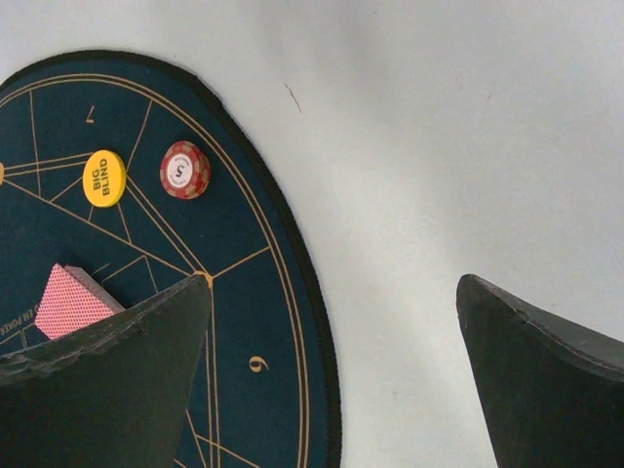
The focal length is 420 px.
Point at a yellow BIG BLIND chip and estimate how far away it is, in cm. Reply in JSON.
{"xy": [104, 177], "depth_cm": 36.6}
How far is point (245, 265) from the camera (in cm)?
31.1
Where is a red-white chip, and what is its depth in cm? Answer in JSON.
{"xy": [184, 170], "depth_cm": 32.0}
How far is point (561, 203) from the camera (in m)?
0.233
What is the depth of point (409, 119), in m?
0.268
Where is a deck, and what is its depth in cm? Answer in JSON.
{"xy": [72, 300], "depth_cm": 36.6}
